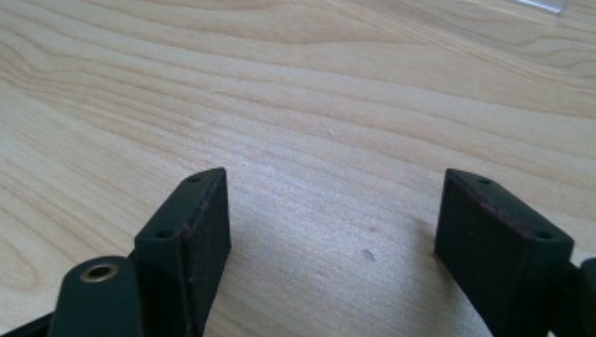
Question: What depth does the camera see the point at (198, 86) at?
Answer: about 5.4 inches

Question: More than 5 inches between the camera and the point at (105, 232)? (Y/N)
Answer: N

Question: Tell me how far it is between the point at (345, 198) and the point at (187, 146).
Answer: about 2.0 inches

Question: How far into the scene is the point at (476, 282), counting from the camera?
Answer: about 2.8 inches

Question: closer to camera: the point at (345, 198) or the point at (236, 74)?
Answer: the point at (345, 198)

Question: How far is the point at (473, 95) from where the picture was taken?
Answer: about 5.3 inches

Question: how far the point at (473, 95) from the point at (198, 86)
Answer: about 3.7 inches

